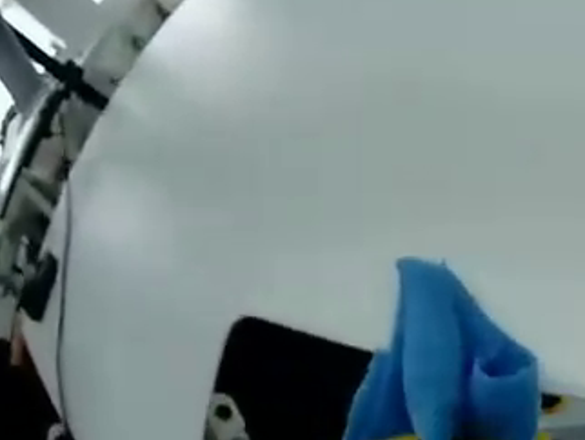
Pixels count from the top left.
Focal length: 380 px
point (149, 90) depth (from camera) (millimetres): 480
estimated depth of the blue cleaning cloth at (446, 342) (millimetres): 104
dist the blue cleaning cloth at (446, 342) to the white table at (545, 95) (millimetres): 132
